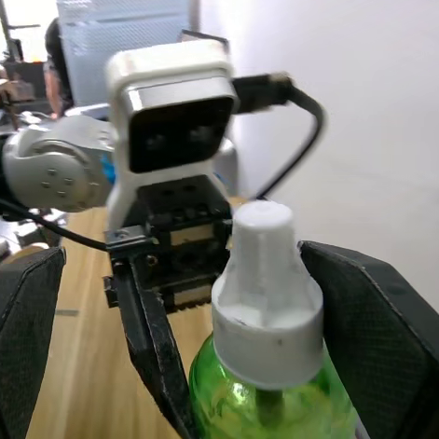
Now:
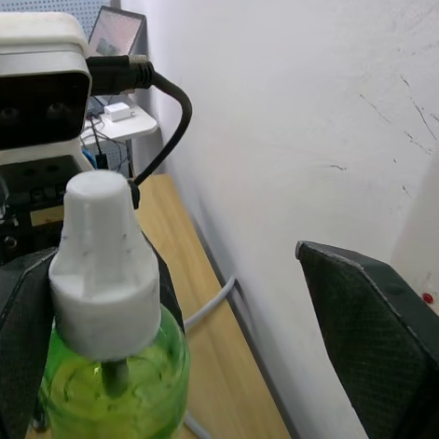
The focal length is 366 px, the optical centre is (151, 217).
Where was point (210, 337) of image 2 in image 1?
hidden
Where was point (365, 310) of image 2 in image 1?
on the gripper
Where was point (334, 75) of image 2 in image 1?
out of view
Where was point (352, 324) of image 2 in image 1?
on the gripper
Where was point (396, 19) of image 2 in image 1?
out of view
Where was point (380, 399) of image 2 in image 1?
on the gripper
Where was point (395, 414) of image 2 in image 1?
on the gripper
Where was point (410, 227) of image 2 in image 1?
out of view
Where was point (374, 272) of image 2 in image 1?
on the gripper
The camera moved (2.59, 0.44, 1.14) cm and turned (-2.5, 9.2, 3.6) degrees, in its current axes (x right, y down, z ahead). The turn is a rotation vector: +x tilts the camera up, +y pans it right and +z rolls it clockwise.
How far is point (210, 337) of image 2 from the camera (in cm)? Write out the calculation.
In image 1: hidden, so can't triangulate
Estimated depth ~ 36.4 cm
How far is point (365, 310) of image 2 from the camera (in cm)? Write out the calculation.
In image 1: it moves with the camera, so can't triangulate
Estimated depth ~ 7.5 cm
